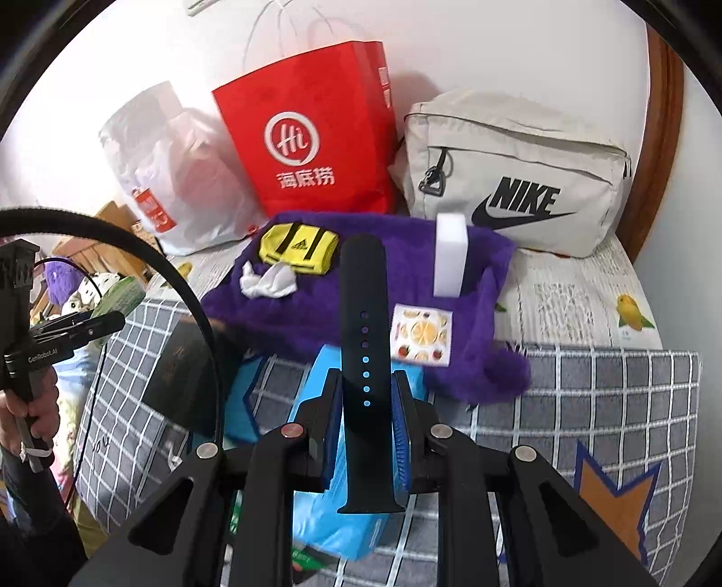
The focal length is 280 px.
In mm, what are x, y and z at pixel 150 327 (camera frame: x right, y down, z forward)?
(-359, 34, 357)

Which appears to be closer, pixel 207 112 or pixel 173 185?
pixel 173 185

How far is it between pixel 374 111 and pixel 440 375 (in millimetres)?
314

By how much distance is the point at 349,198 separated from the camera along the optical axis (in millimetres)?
380

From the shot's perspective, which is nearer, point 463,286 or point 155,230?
point 463,286

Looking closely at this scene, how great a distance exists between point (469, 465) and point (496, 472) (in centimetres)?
1.2

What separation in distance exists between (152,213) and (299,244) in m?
0.289

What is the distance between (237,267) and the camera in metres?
0.353

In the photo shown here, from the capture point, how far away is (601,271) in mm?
294

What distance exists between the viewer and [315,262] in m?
0.350

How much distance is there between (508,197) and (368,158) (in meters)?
0.184

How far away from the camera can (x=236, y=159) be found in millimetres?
435

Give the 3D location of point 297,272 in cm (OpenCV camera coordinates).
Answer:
(-9.2, -4.6, 35.8)

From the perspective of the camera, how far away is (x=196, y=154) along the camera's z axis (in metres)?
0.346

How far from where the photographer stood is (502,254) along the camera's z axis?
11.10 inches

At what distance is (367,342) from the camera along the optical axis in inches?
4.78

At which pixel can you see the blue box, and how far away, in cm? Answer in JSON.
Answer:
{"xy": [342, 519], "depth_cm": 14.3}

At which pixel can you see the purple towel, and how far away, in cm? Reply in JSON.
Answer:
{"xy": [410, 274], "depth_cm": 33.5}

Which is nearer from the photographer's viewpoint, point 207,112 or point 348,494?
point 348,494

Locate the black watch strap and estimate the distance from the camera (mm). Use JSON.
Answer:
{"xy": [363, 342], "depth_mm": 122}
